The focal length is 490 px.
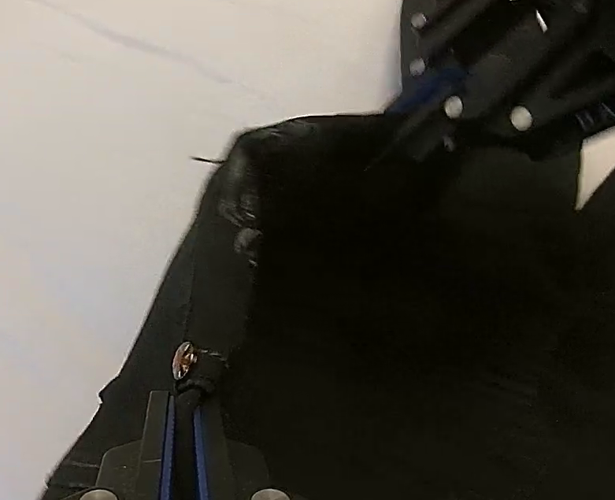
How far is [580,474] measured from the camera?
0.205 meters

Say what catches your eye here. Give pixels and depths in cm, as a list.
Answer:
- white-sheeted bed [9,150]: 30.6 cm

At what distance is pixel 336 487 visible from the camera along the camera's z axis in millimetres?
177

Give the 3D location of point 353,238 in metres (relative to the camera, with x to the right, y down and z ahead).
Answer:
(0.024, -0.006, 0.251)

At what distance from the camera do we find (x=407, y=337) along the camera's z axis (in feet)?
0.746

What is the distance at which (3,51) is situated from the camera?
15.04 inches

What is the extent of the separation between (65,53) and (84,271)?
0.794 ft

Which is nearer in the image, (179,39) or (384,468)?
(384,468)

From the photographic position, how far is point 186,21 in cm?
41.8

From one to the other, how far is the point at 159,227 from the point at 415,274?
14.5 cm

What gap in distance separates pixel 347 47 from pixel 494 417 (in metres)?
0.324

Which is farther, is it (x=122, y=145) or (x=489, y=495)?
(x=122, y=145)

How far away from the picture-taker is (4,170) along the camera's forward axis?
0.296 m

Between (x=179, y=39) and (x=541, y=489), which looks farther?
(x=179, y=39)

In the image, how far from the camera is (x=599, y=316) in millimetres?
261

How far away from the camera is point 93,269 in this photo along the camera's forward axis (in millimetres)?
255

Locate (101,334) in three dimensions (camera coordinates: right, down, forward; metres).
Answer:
(-0.106, 0.043, 0.233)

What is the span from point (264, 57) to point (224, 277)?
289 millimetres
